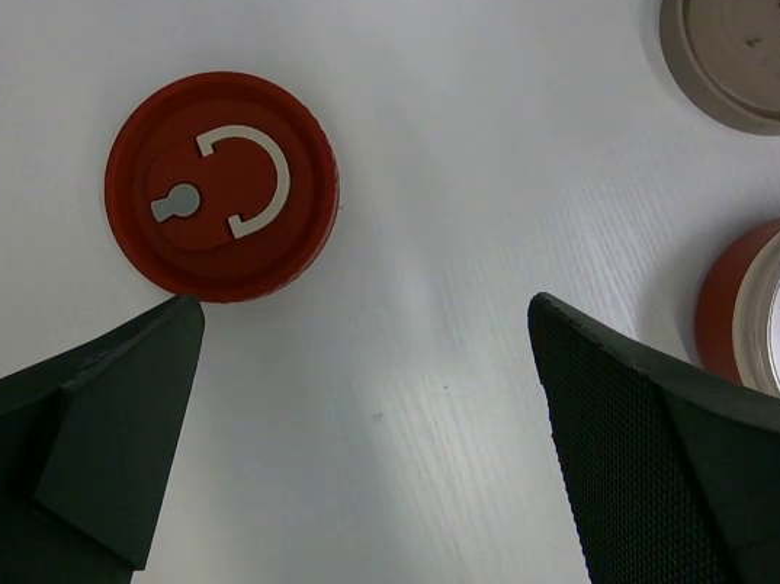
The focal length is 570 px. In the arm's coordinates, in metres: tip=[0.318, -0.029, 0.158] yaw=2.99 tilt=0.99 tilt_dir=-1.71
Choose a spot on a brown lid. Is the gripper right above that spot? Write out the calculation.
Brown lid: at (737, 10)
Spot straight below the gripper: (369, 307)
Error right in the picture ≈ 0.191 m
Error up in the picture ≈ 0.152 m
Picture right, in the arm's axes = (cos(yaw), sin(yaw)) = (cos(2.99), sin(2.99)) = (-0.989, 0.151)
Picture up, in the arm's axes = (-sin(yaw), cos(yaw)) = (-0.151, -0.989)
Move = error right × picture right + error up × picture up = 0.191 × (-0.989, 0.151) + 0.152 × (-0.151, -0.989) = (-0.212, -0.121) m
New position = tip + move = (0.318, -0.029) + (-0.212, -0.121) = (0.106, -0.150) m
Length of the move = √((-0.212)² + (-0.121)²) = 0.244 m
Lined up (within 0.02 m)? 0.244 ≥ 0.02, so no
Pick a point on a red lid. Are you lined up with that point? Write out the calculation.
Red lid: at (221, 191)
Spot straight below the gripper: (369, 307)
Error right in the picture ≈ -0.071 m
Error up in the picture ≈ 0.057 m
Picture right, in the arm's axes = (cos(yaw), sin(yaw)) = (cos(2.99), sin(2.99)) = (-0.989, 0.151)
Picture up, in the arm's axes = (-sin(yaw), cos(yaw)) = (-0.151, -0.989)
Move = error right × picture right + error up × picture up = -0.071 × (-0.989, 0.151) + 0.057 × (-0.151, -0.989) = (0.062, -0.067) m
New position = tip + move = (0.318, -0.029) + (0.062, -0.067) = (0.380, -0.096) m
Length of the move = √(0.062² + (-0.067)²) = 0.091 m
Lined up (within 0.02 m)? 0.091 ≥ 0.02, so no
